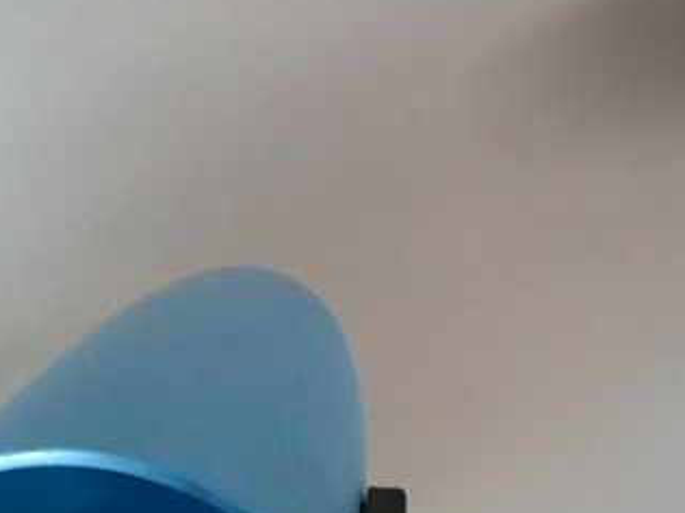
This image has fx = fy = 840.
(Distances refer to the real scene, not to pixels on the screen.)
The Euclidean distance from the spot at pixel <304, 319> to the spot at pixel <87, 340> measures 4.6 cm.
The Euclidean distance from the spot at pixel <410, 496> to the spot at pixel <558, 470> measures 11.9 cm.
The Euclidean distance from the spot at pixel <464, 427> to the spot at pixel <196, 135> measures 24.7 cm.
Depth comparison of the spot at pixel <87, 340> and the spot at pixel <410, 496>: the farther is the spot at pixel <410, 496>.
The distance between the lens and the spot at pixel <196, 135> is 46.6 cm.
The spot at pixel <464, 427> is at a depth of 53.6 cm.
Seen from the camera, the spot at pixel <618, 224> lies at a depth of 40.6 cm.
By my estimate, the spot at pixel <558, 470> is 53.1 cm from the camera.
